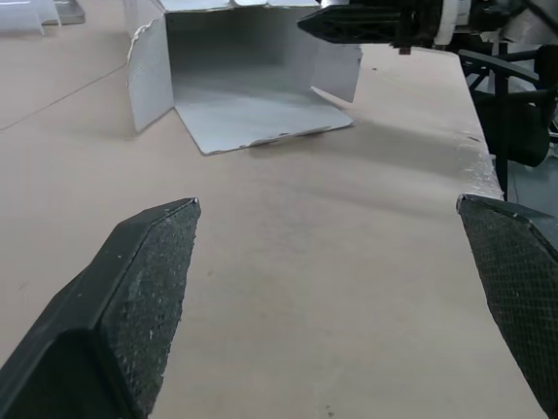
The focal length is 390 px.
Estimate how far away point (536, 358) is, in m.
0.070
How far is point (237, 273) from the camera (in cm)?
20.6
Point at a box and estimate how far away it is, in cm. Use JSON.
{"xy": [254, 88], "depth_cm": 40.2}
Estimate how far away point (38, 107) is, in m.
0.323
